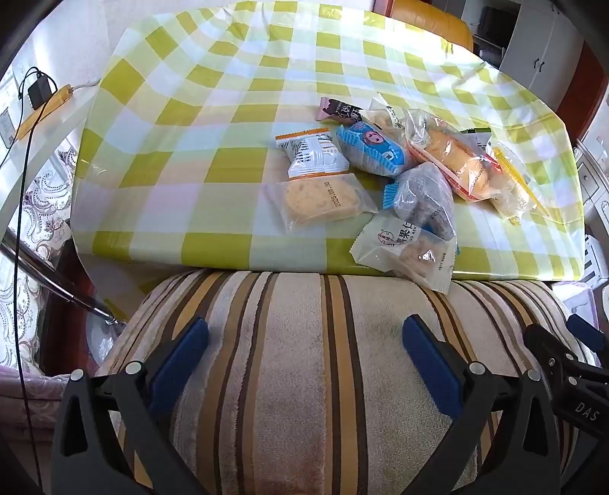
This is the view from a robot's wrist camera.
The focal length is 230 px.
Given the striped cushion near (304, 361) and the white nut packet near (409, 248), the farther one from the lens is the white nut packet.
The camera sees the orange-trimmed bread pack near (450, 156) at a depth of 17.9 cm.
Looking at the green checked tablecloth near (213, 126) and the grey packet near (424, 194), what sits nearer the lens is the grey packet.
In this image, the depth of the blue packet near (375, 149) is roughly 17.8 cm.
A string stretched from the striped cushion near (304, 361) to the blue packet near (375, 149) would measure 17.0 cm.
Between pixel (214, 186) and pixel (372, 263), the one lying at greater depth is pixel (214, 186).
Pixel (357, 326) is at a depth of 11.2 cm.
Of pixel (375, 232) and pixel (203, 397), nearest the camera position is pixel (203, 397).
